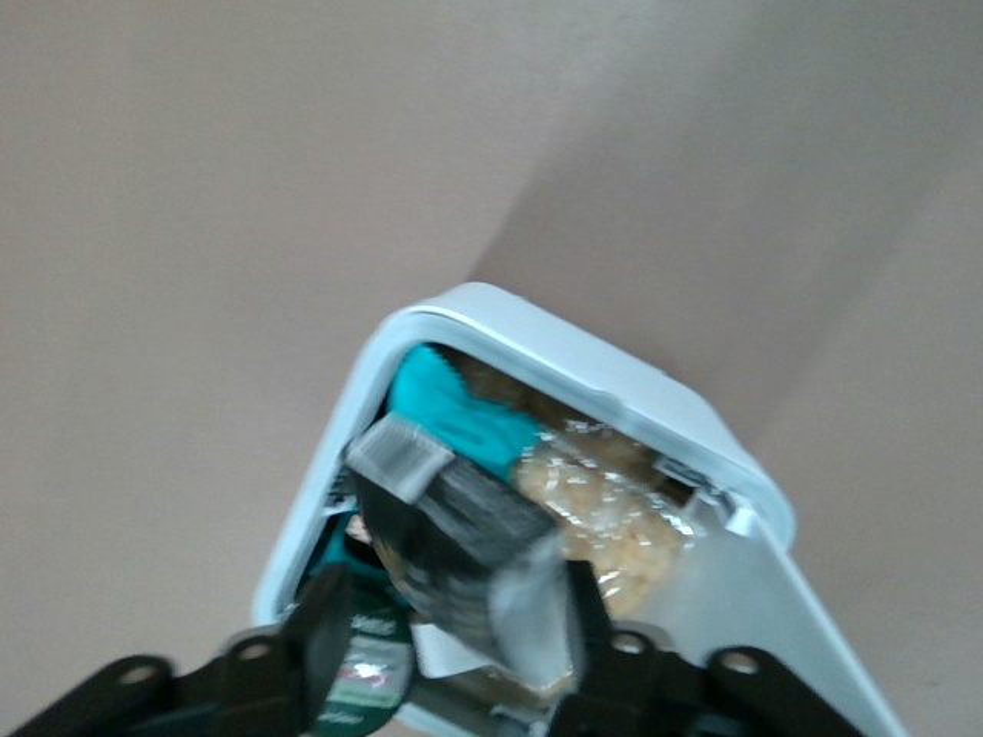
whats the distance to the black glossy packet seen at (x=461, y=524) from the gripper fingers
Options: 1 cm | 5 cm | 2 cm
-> 2 cm
